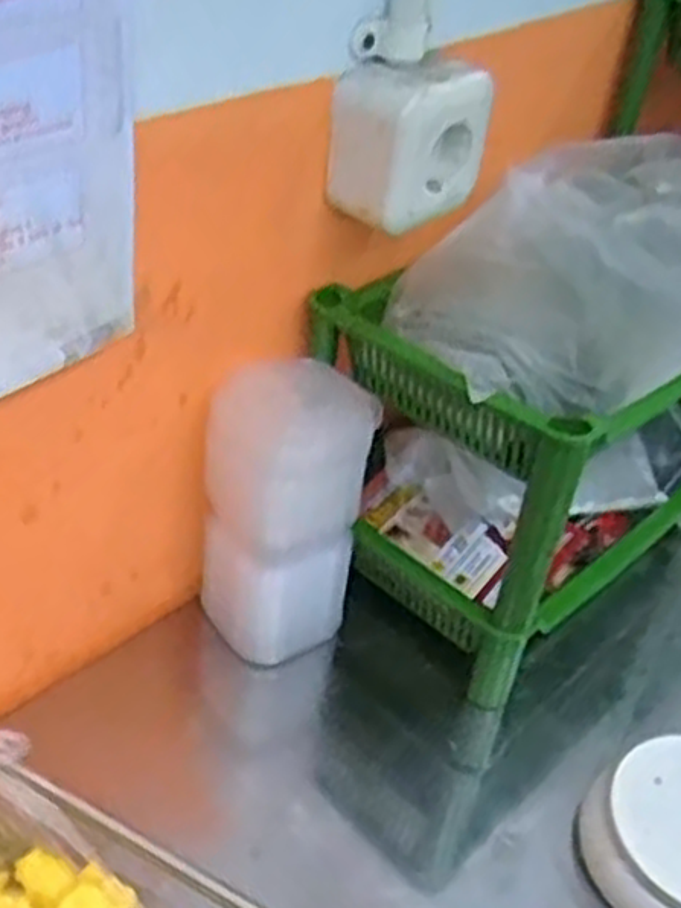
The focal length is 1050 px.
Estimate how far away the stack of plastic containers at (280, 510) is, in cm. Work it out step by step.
Edge pixels: (306, 358), (246, 661)
True size ≈ 19.2 cm
Apparent size = √((306 - 246)² + (661 - 358)²) = 309 px
Distance = focal length · true size / apparent size = 1050 · 19.2 / 309 = 65.2 cm
